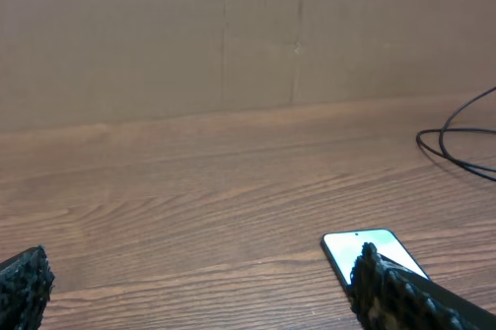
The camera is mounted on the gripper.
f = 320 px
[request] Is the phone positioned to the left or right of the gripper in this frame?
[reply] right
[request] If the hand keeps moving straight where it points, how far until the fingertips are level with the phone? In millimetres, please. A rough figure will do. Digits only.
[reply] 174
